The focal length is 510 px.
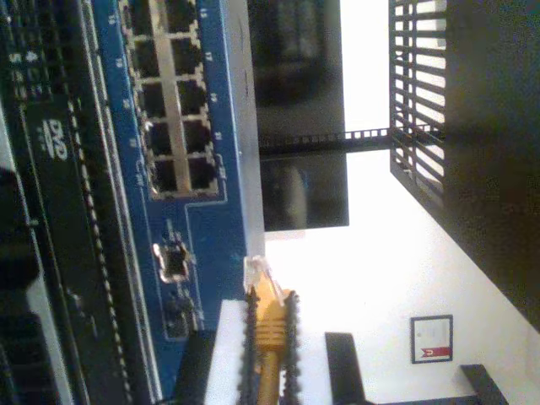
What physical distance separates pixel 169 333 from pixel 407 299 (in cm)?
403.9

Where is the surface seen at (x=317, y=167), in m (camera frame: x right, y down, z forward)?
(0.237, -0.191, 2.934)

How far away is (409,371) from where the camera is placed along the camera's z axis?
4.282 metres

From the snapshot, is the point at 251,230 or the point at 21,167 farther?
the point at 251,230

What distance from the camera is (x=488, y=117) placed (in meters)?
0.338

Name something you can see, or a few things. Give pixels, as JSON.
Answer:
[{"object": "yellow-orange cable", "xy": [270, 337]}]

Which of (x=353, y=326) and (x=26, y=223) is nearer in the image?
(x=26, y=223)

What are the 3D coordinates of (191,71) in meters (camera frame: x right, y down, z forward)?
(-0.031, -0.047, 0.188)

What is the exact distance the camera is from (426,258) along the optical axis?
3911 millimetres

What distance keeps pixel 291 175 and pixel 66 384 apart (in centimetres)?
276.2

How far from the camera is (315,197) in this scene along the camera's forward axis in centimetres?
299.8

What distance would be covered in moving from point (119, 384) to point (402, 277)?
3.938 m

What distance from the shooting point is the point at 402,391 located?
14.258ft

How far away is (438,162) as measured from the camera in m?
0.449

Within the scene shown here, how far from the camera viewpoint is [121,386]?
21.0cm

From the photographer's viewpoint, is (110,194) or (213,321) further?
(213,321)

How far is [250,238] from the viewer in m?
0.221

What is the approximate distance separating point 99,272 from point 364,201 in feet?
11.997
